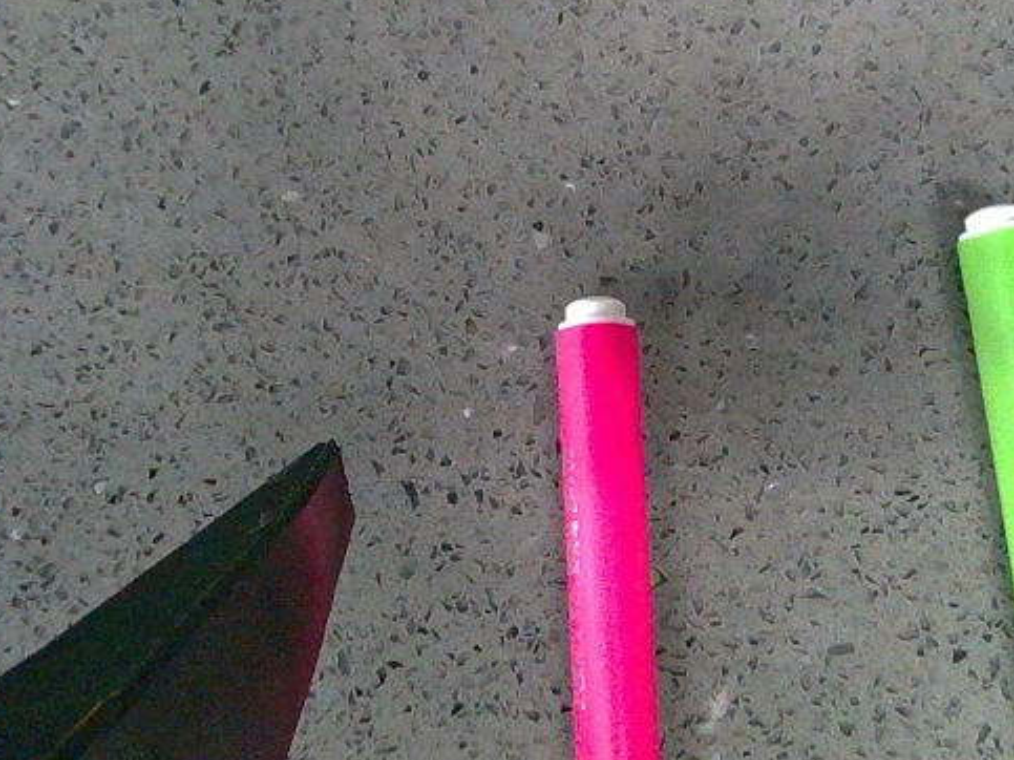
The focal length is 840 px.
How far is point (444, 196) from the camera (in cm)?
17.2
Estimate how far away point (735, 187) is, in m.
0.171
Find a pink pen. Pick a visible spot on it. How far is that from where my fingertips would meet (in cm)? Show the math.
Where the fingertips would meet: at (677, 471), depth ~ 10.0 cm
Pink pen: at (595, 341), depth ~ 15.2 cm
Forward = object depth - fingertip depth = 15.2 - 10.0 = 5.2 cm
Right of the fingertips ~ -1.1 cm
Down from the fingertips ~ -1.2 cm
Distance = sqrt(forward**2 + right**2 + down**2) = sqrt(5.2**2 + (-1.1)**2 + (-1.2)**2) = 5.4 cm
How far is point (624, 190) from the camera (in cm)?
17.1
